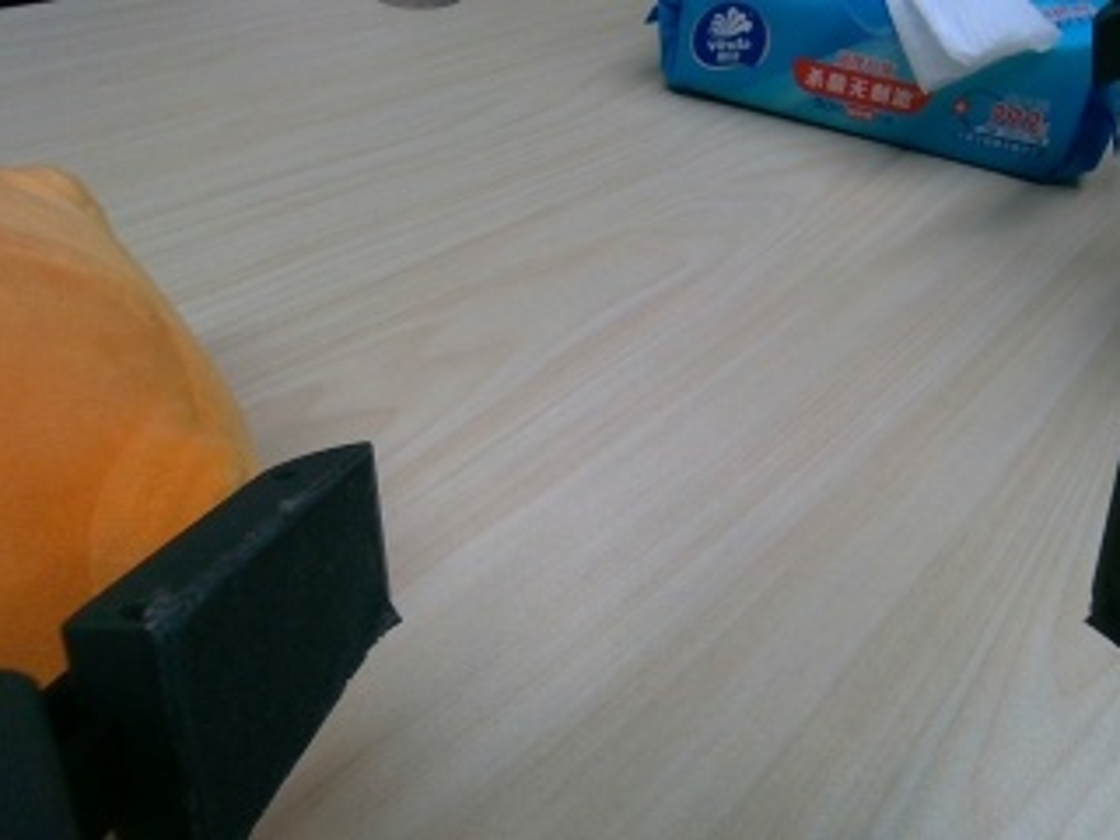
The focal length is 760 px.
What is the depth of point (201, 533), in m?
0.070
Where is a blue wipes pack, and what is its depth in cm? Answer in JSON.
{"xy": [799, 61], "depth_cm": 33.2}
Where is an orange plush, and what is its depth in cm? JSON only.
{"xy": [85, 425], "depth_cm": 10.1}
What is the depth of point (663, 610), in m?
0.170
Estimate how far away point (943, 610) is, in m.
0.176
